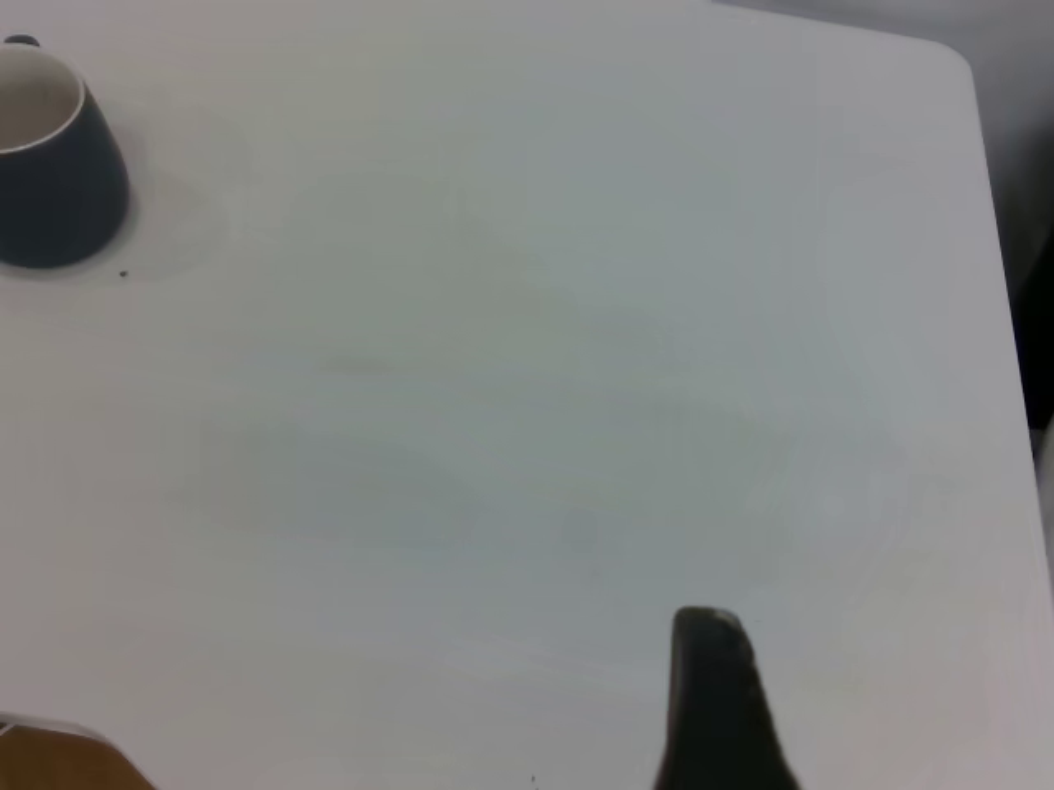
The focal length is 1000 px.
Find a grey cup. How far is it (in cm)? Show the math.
Position in the image: (58, 198)
Opposite edges: (65, 63), (65, 265)
Span in the image = 265 − 63 = 202 px
Physical span ≈ 10.5 cm
Depth = focal length × physical span / span in the image = 1000 × 10.5 / 202 = 52.0 cm
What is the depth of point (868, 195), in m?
0.628
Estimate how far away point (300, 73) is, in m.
0.631
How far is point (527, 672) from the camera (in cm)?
46.6
